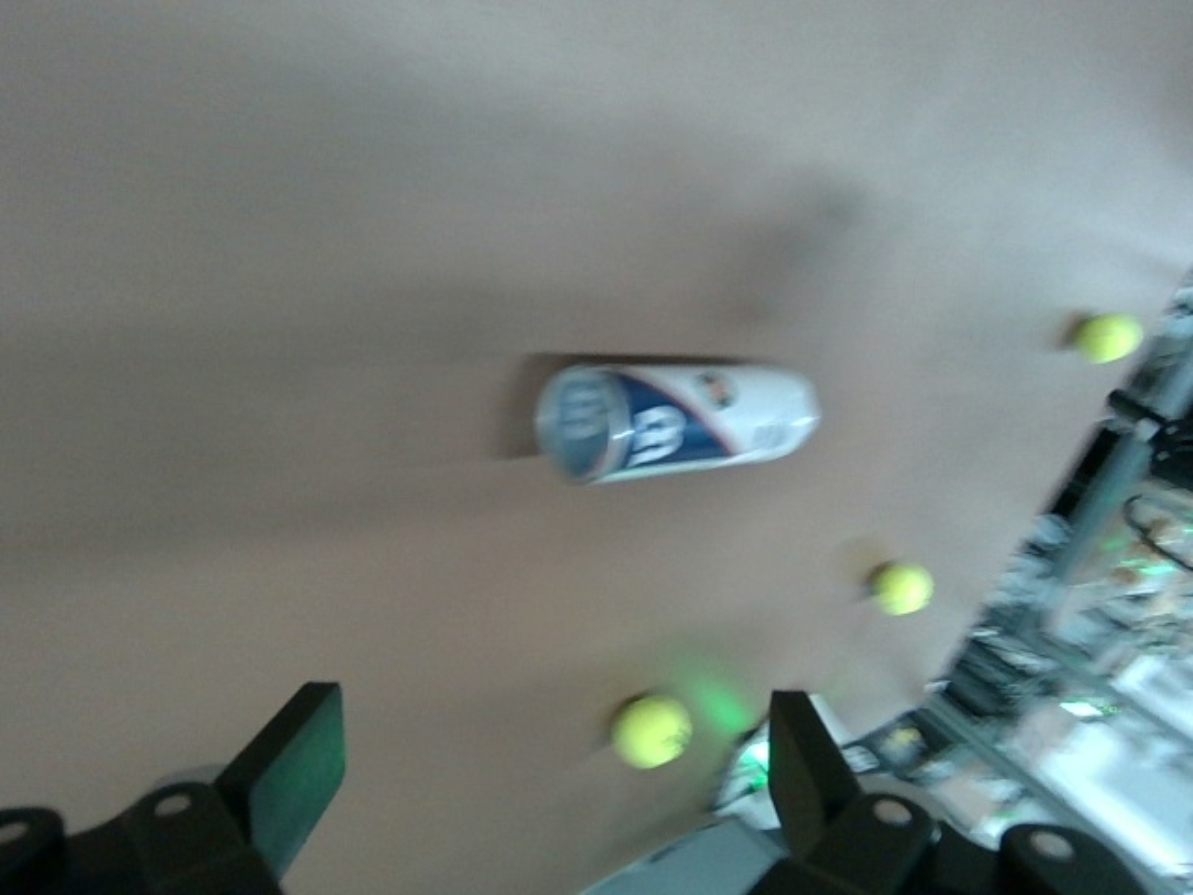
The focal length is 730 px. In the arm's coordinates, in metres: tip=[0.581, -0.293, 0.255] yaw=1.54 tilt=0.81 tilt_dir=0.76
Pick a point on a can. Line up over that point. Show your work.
Can: at (610, 424)
Where the gripper would land: (242, 335)
Gap right in the picture: about 0.169 m
Gap up in the picture: about -0.087 m
Picture right, in the arm's axes = (cos(yaw), sin(yaw)) = (cos(1.54), sin(1.54)) = (0.031, 1.000)
Picture up, in the arm's axes = (-sin(yaw), cos(yaw)) = (-1.000, 0.031)
Move = gap right * picture right + gap up * picture up = 0.169 * (0.031, 1.000) + (-0.087) * (-1.000, 0.031) = (0.092, 0.166) m
Goal = tip + move = (0.581, -0.293) + (0.092, 0.166) = (0.673, -0.127) m
Length of the move = sqrt(0.092^2 + 0.166^2) = 0.190 m
Lined up before the move (within 0.02 m)? 0.190 >= 0.02, so no
